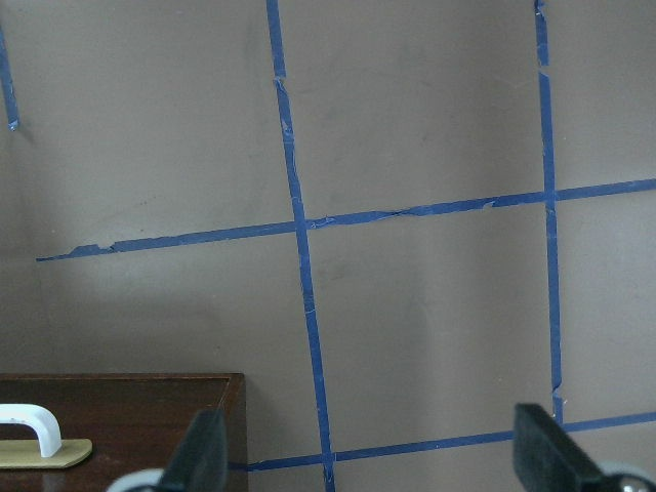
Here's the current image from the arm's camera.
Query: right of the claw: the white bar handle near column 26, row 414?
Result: No.
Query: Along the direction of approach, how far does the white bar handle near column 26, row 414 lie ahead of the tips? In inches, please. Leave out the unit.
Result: 5.4
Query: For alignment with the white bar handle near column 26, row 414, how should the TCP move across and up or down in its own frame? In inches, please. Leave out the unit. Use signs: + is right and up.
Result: -8.1, -2.4
